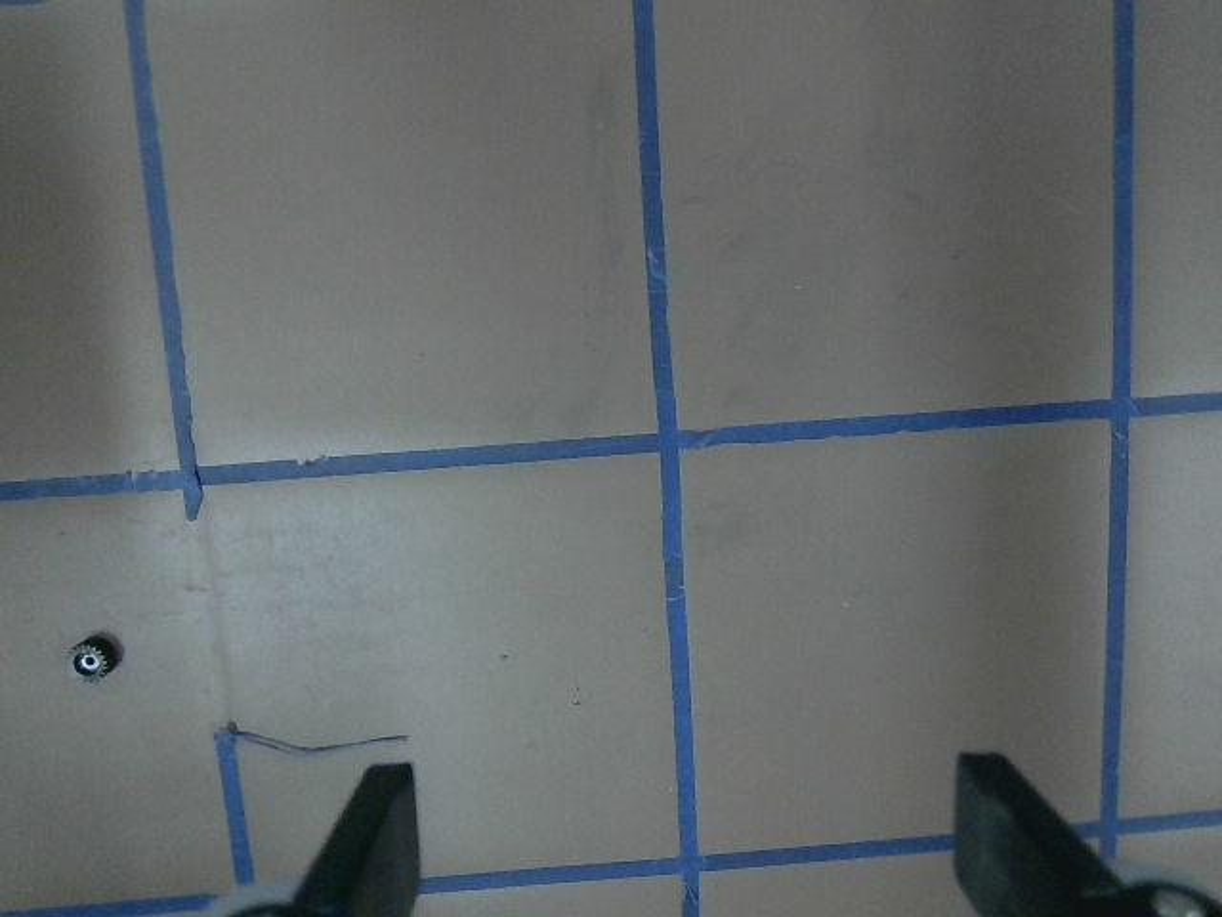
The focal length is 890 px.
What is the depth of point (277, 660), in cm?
47.6
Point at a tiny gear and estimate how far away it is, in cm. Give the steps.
Pixel: (96, 658)
Edge pixels: (73, 670), (115, 646)
Apparent size = √((115 - 73)² + (670 - 646)²) = 48 px
Actual size ≈ 2.4 cm
Depth = focal length · actual size / apparent size = 890 · 2.4 / 48 = 44.5 cm
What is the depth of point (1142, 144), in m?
0.449
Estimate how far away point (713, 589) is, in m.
0.478
